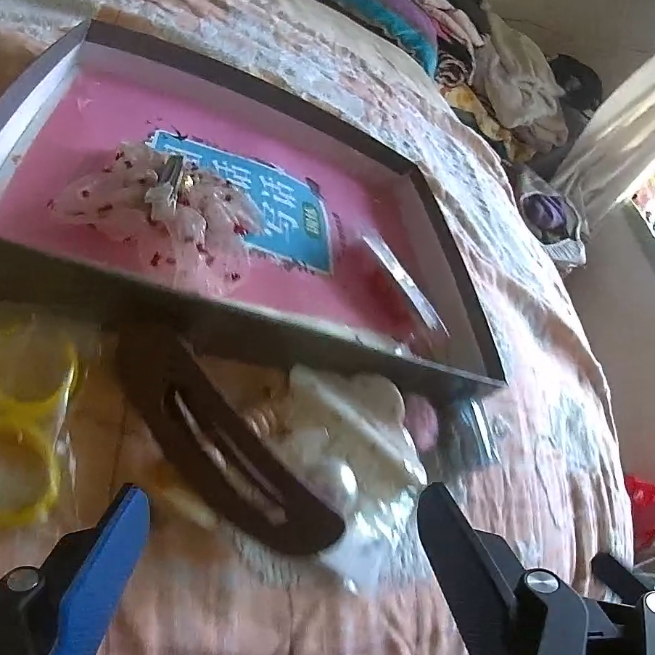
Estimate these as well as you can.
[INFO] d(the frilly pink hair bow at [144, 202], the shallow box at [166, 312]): 5.4 centimetres
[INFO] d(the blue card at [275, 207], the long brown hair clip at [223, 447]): 17.2 centimetres
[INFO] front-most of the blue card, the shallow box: The shallow box
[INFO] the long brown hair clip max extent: 11.0 centimetres
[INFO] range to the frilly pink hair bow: 17.3 centimetres
